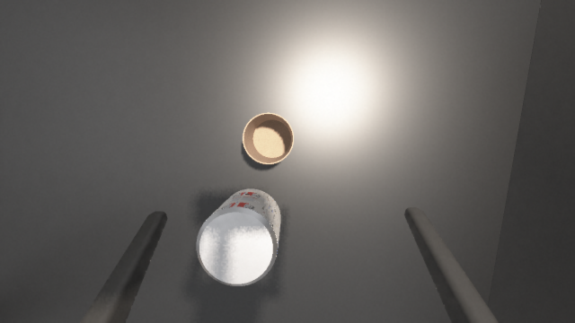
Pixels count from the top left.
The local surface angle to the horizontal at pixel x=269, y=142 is 0 deg.
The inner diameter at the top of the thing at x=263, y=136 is 2.0 inches.
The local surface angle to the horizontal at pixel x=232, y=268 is 0 deg.
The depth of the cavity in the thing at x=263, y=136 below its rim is 2.6 inches.
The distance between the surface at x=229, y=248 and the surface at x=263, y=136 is 5.8 inches.
